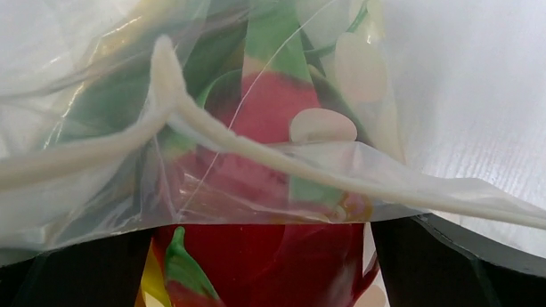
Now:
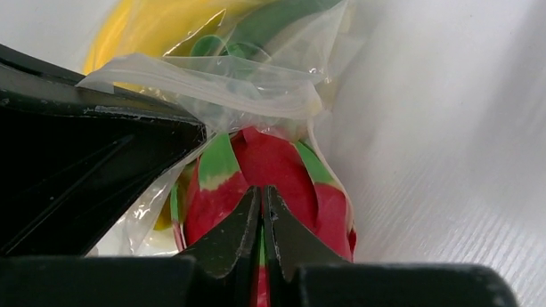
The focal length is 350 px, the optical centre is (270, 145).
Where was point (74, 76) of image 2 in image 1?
moved
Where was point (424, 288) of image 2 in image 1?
on the gripper
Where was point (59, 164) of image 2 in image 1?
moved
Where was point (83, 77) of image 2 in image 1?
moved
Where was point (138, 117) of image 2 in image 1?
moved
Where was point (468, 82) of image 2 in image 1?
out of view
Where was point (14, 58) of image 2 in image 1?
moved
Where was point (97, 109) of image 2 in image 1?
moved
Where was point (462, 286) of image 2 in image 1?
on the gripper
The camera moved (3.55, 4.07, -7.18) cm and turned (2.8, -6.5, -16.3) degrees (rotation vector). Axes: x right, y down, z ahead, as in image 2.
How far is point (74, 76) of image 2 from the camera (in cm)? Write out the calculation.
Match in image 1: it moved, so can't triangulate
Estimated depth ≈ 10.9 cm
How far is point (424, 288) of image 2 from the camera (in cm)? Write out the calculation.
Match in image 1: it moves with the camera, so can't triangulate
Estimated depth ≈ 3.2 cm
